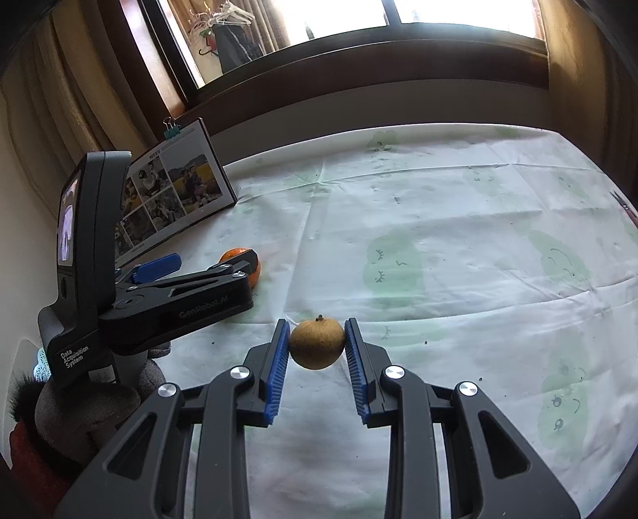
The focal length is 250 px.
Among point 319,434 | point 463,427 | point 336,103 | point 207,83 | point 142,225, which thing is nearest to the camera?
point 463,427

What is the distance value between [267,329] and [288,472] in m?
0.104

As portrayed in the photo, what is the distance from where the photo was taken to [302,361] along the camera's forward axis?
0.110 m

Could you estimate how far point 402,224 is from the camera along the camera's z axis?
0.675 feet

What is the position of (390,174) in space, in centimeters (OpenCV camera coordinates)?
(8.6, -10.4, 26.4)

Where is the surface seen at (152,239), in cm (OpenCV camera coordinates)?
(-27.6, -4.0, 34.5)

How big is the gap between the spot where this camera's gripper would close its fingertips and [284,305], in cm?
6.4

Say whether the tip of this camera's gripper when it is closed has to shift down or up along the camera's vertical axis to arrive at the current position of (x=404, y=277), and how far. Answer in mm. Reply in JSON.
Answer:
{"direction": "up", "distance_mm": 26}

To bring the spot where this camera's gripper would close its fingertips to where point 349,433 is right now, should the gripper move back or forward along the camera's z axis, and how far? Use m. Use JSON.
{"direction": "back", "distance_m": 0.018}

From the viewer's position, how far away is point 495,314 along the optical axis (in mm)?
126

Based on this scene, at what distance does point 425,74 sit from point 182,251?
655 mm

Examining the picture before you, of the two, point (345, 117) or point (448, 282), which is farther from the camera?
point (345, 117)

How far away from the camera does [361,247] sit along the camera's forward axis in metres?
0.203

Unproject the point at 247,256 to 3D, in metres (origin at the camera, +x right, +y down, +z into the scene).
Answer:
(-0.052, -0.006, 0.182)

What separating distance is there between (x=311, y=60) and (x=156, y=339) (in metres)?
0.657

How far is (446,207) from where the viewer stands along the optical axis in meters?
0.203

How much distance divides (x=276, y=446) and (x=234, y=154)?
749mm

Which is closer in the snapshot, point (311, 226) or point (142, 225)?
point (311, 226)

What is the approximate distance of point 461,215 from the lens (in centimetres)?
19.1

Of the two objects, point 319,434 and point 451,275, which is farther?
point 451,275

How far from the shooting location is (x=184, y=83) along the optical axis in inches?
23.33

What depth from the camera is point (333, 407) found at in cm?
12.5

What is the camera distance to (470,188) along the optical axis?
0.210 meters

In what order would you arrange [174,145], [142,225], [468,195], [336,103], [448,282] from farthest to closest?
[336,103] > [142,225] > [174,145] > [468,195] > [448,282]

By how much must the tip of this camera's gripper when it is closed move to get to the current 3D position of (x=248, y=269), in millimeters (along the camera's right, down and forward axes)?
(-50, -33, 42)

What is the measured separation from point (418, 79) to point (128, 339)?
0.698 metres

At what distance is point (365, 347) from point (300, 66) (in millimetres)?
658
